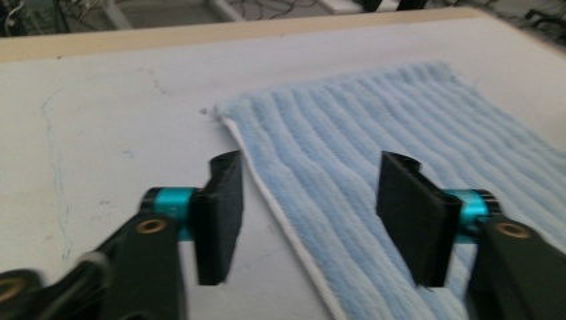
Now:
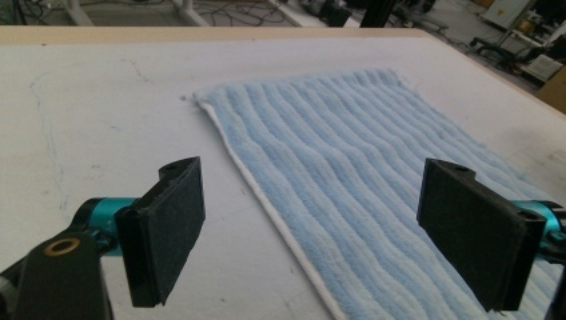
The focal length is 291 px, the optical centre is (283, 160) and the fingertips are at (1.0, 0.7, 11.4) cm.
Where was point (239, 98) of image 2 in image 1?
[266, 109]
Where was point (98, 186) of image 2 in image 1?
[105, 227]
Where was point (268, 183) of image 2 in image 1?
[301, 219]
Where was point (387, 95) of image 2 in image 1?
[440, 94]
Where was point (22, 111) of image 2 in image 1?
[31, 137]
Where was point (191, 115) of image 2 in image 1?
[212, 132]
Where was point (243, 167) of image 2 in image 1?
[271, 198]
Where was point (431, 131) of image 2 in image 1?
[496, 138]
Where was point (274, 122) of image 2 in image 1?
[306, 137]
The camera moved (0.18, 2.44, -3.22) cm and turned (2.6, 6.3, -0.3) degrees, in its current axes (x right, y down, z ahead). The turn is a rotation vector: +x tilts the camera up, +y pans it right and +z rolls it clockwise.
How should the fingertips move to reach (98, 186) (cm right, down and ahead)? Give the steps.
In image 1: (105, 227)
Lens distortion: small
Corrected for the turn = (105, 227) rotated by (-2.6, -6.3, 0.3) degrees = (55, 246)
Parallax in y = 246 - 186 = 60 px
Pixels from centre = 246 - 160 = 86 px
Depth = (focal length * move down - pixels from centre * move ahead) / parallax = (291 * 2.44 - 86 * (-3.22)) / 60 = (710.04 - (-276.92)) / 60 = 986.96 / 60 = 16.4 cm
Right of the camera = (x - centre x) * depth / focal length = (98 - 283) * 16.4 / 291 = -10.4 cm
Down from the camera = (y - centre y) * depth / focal length = (186 - 160) * 16.4 / 291 = 1.5 cm
Offset = (right, down, depth) - fingertips = (-10.4, 1.5, 16.4) - (1.0, 0.7, 11.4) = (-11.4, 0.8, 5.0) cm
Between the fingers? no
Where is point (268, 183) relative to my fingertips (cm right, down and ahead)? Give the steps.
In image 1: (301, 219)
Lens distortion: small
Corrected for the turn = (301, 219) rotated by (-2.6, -6.3, 0.3) degrees = (269, 233)
Parallax in y = 233 - 183 = 50 px
Pixels from centre = 233 - 160 = 73 px
Depth = (focal length * move down - pixels from centre * move ahead) / parallax = (291 * 2.44 - 73 * (-3.22)) / 50 = (710.04 - (-235.06)) / 50 = 945.1 / 50 = 18.9 cm
Right of the camera = (x - centre x) * depth / focal length = (268 - 283) * 18.9 / 291 = -1.0 cm
Down from the camera = (y - centre y) * depth / focal length = (183 - 160) * 18.9 / 291 = 1.5 cm
Offset = (right, down, depth) - fingertips = (-1.0, 1.5, 18.9) - (1.0, 0.7, 11.4) = (-2.0, 0.8, 7.5) cm
Between the fingers? no
